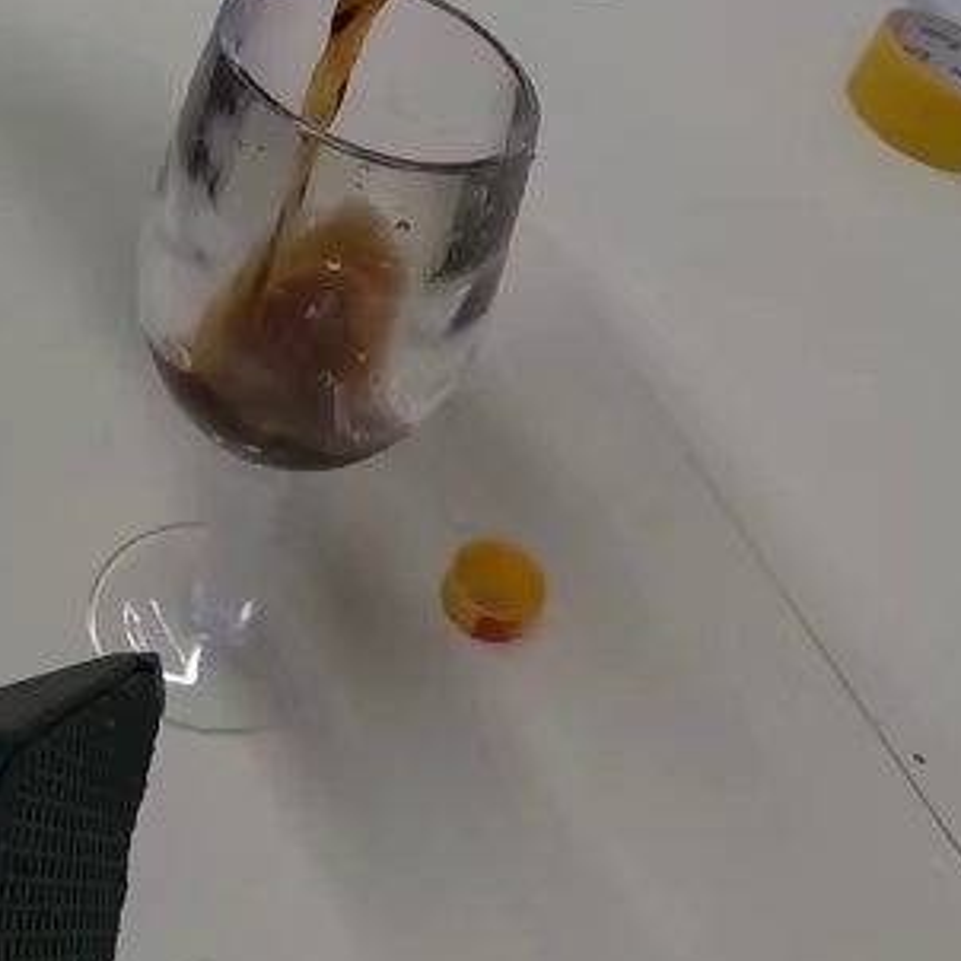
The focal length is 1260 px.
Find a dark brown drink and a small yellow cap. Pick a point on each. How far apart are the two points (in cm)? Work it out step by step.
Dark brown drink: at (348, 52), depth ≈ 23.9 cm
Small yellow cap: at (494, 590), depth ≈ 37.1 cm
Difference across the image ≈ 10.9 cm
Depth difference = 37.1 - 23.9 = 13.2 cm
Distance = √(difference across the image² + depth difference²) = √(10.9² + 13.2²) = 17.1 cm
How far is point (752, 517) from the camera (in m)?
0.448
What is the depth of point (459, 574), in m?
0.371
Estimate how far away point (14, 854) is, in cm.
7.4
